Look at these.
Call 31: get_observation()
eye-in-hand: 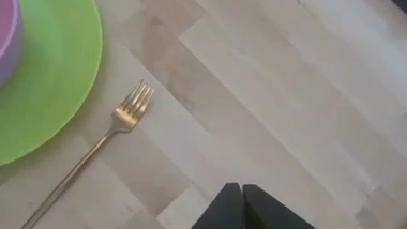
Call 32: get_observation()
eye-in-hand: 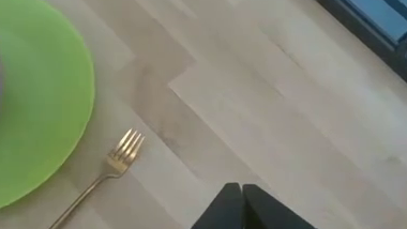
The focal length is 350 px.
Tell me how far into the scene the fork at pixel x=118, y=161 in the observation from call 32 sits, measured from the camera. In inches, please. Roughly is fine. Estimated at 14 in.
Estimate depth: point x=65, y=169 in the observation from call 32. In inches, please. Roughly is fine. I'd estimate 13 in.
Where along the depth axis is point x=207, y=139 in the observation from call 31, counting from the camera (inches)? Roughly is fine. 14 in.
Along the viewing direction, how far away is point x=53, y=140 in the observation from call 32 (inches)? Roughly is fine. 13 in or so.
